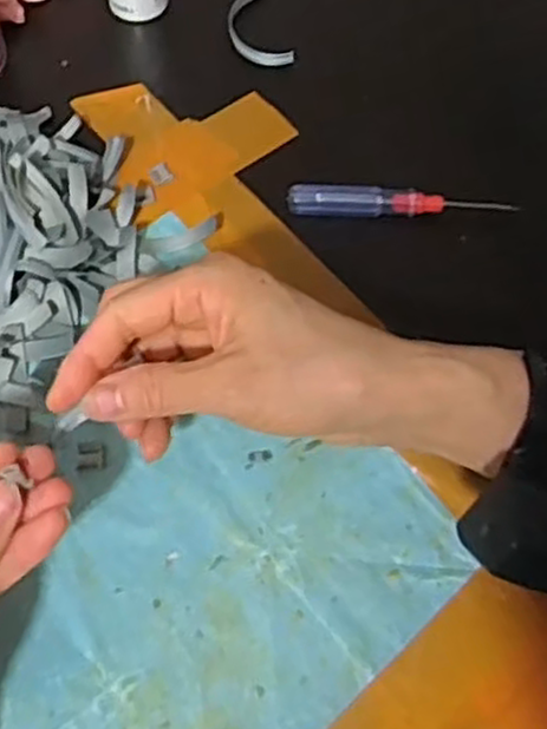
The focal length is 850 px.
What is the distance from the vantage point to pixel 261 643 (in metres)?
0.370

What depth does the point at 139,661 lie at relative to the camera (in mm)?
365

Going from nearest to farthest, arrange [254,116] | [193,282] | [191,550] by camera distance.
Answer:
1. [193,282]
2. [191,550]
3. [254,116]

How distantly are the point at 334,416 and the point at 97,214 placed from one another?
0.592 ft

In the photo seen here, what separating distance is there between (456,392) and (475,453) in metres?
0.034

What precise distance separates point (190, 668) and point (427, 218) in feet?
0.801

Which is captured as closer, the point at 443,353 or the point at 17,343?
the point at 443,353

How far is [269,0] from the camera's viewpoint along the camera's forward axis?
2.606ft

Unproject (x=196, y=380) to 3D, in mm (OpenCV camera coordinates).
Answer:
(-29, 5, 327)

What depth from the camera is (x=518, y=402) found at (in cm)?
33.7

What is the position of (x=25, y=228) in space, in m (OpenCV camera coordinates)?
(-0.125, -0.069, 0.420)

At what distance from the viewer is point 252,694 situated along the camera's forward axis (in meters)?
0.365

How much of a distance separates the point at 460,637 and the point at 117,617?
0.139 metres

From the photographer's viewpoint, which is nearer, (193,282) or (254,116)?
(193,282)

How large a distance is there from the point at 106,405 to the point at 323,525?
114 mm

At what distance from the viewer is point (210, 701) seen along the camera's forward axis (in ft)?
1.187

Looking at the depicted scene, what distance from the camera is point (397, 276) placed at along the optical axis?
17.65 inches

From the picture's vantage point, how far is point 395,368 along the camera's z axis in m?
0.328

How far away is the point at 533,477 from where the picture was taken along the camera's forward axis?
0.325 metres

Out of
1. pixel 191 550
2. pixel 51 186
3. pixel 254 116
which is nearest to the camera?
pixel 191 550

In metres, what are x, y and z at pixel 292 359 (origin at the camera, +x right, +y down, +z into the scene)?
(0.007, -0.003, 0.322)

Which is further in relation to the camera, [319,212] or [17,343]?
[319,212]

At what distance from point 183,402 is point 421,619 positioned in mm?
137
